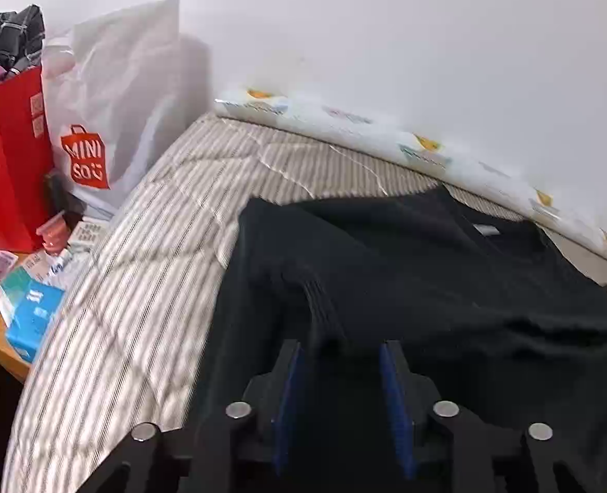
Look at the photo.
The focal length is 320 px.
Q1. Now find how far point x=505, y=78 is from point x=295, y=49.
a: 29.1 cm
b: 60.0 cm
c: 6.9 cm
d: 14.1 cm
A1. a

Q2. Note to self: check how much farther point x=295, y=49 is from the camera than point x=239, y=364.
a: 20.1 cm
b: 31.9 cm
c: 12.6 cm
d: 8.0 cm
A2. a

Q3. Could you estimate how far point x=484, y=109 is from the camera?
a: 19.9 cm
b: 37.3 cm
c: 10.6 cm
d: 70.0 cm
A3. b

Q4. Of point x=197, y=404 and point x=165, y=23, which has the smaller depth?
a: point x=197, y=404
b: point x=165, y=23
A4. a

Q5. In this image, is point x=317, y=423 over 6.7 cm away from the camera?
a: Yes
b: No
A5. a

